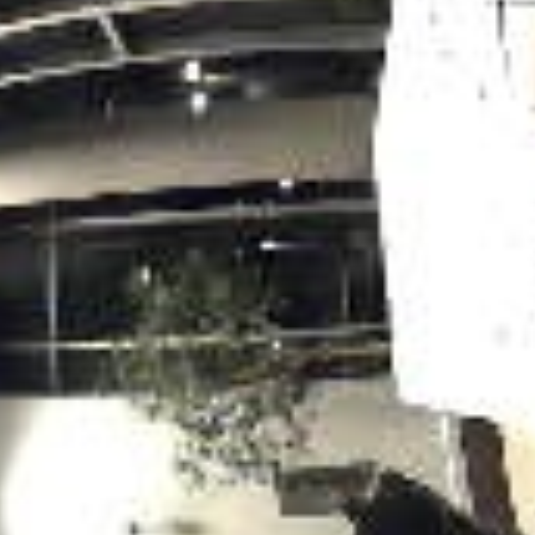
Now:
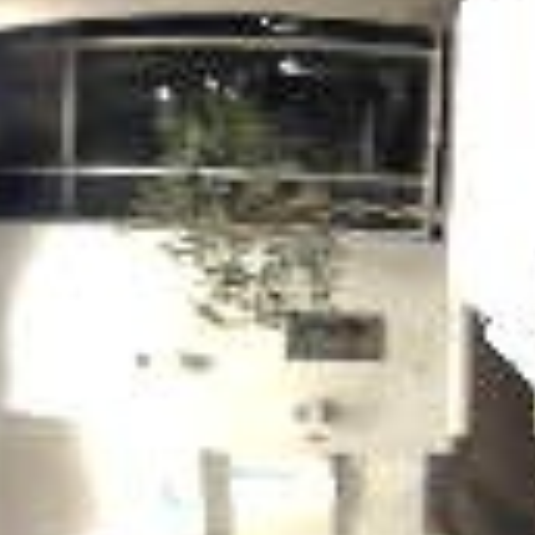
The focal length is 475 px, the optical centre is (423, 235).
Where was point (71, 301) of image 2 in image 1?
[60, 473]
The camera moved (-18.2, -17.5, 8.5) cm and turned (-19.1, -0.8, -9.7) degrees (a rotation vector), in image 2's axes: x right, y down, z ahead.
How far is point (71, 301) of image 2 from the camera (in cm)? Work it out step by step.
Same point in image 1: (60, 473)
Lens distortion: too large to triangulate
Depth by eye ≈ 271.7 cm
